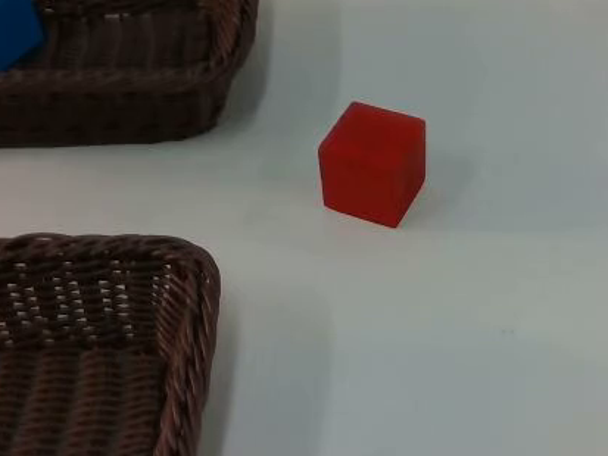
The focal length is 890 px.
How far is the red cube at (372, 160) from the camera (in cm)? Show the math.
Real size ≈ 6.6 cm
Endpoints: (356, 217), (387, 109)
Apparent size = √((387 - 356)² + (217 - 109)²) = 112 px
Depth = focal length · real size / apparent size = 890 · 6.6 / 112 = 52.4 cm
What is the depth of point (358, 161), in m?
0.51
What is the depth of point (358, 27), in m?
0.68
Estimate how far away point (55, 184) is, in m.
0.58
